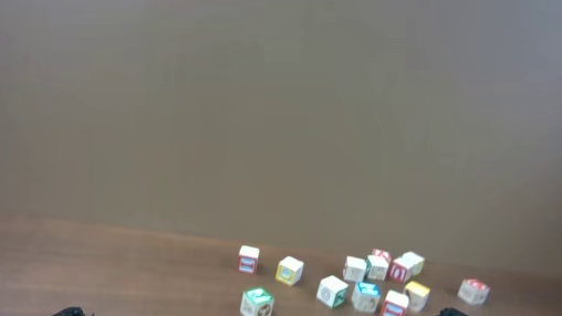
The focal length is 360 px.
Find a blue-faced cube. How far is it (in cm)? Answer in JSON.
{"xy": [258, 299], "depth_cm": 44.9}
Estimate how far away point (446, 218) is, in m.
0.691
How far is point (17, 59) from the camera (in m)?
0.527
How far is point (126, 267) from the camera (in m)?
0.513
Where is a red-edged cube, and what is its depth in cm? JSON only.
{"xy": [248, 252], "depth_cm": 56.0}
